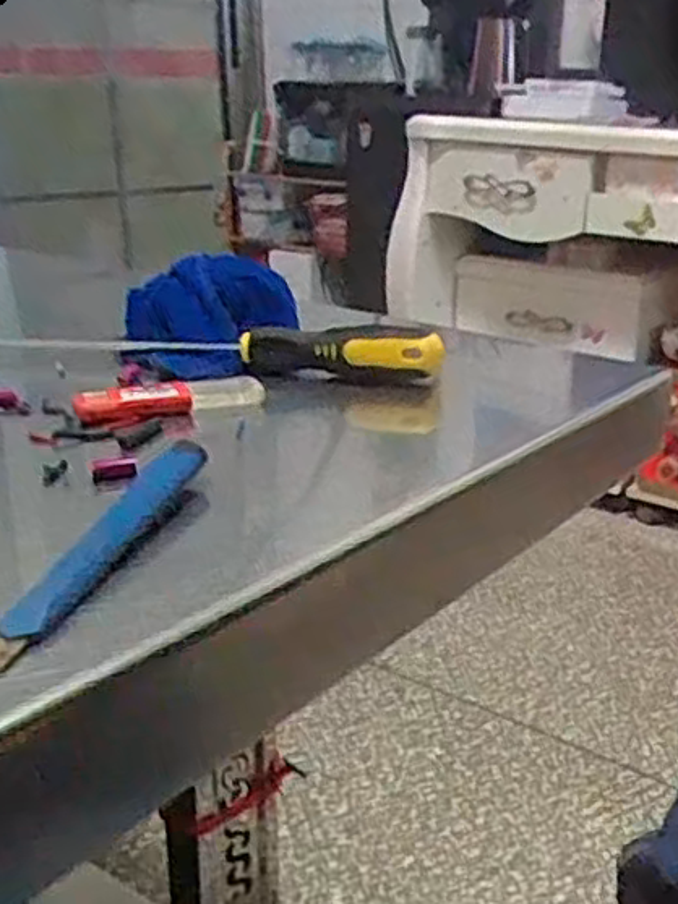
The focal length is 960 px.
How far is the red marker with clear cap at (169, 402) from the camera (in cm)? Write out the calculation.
Edges: (72, 410), (264, 389)
True size ≈ 9.0 cm
Size in the image = √((264 - 72)² + (410 - 389)²) = 193 px
Depth = focal length × true size / size in the image = 960 × 9.0 / 193 = 44.8 cm
